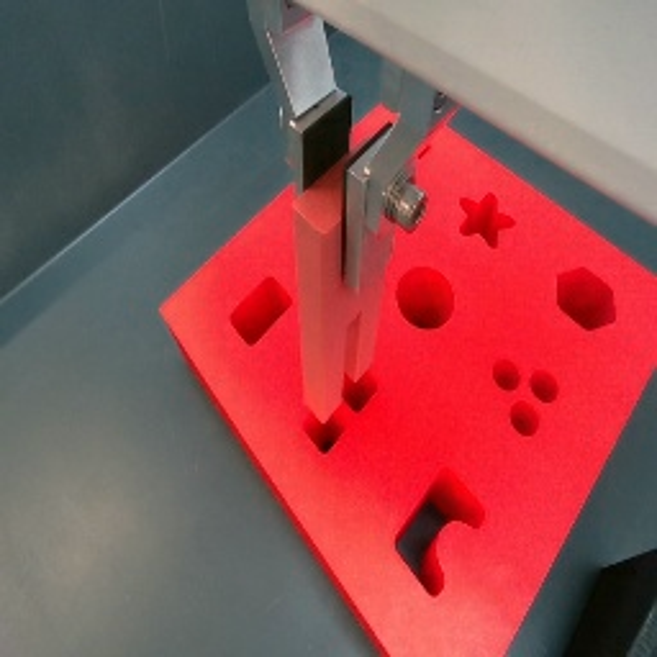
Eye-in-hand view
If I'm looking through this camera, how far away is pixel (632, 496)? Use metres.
It's roughly 0.238 metres from the lens.
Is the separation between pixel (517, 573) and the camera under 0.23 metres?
yes
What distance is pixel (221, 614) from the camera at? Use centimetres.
Somewhere near 22.4 centimetres.
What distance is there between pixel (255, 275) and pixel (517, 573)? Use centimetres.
I'd say 18.7 centimetres.
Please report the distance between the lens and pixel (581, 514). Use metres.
Looks like 0.236 metres.
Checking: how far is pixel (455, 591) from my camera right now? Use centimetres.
Its depth is about 17.9 centimetres.
